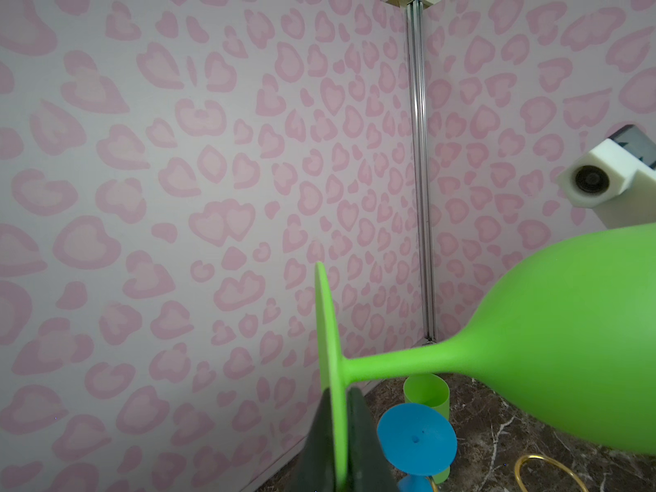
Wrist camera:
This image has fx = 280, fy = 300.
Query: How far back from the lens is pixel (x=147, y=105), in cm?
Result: approx. 44.1 cm
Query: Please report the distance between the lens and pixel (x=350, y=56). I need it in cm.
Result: approx. 66.8 cm
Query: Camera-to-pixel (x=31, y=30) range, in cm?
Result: approx. 36.1 cm
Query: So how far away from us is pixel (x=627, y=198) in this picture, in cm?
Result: approx. 17.2 cm
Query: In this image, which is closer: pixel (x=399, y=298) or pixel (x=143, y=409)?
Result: pixel (x=143, y=409)
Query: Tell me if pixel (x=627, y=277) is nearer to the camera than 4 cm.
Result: no
